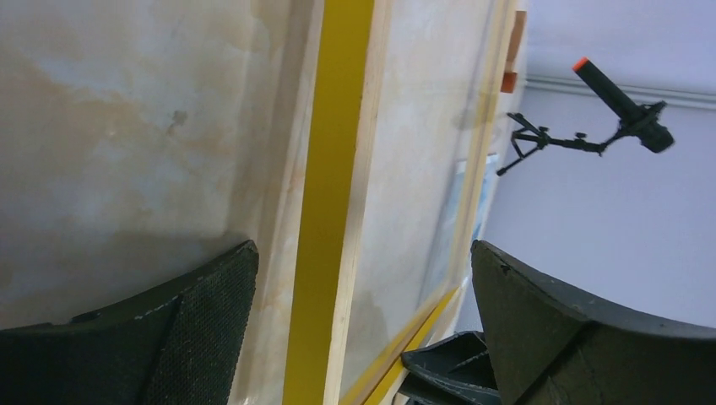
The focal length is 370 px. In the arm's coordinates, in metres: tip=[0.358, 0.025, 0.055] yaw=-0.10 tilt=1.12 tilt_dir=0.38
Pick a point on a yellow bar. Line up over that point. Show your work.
Yellow bar: at (317, 225)
Going straight down, the gripper lands at: (283, 225)
Offset right in the image ≈ -0.015 m (as if seen from straight overhead; perspective puts the point's pixel right of the landing spot)
Offset up in the image ≈ 0.015 m
Image right, in the arm's axes = (cos(yaw), sin(yaw)) = (cos(-0.10), sin(-0.10)) = (0.995, -0.100)
Image up, in the arm's axes = (-sin(yaw), cos(yaw)) = (0.100, 0.995)
Move = offset right × image right + offset up × image up = -0.015 × (0.995, -0.100) + 0.015 × (0.100, 0.995) = (-0.013, 0.016) m
Target = tip + move = (0.358, 0.025) + (-0.013, 0.016) = (0.345, 0.041) m
Length of the move = √((-0.013)² + 0.016²) = 0.021 m
Lined up before moving (within 0.02 m)? 0.021 ≥ 0.02, so no
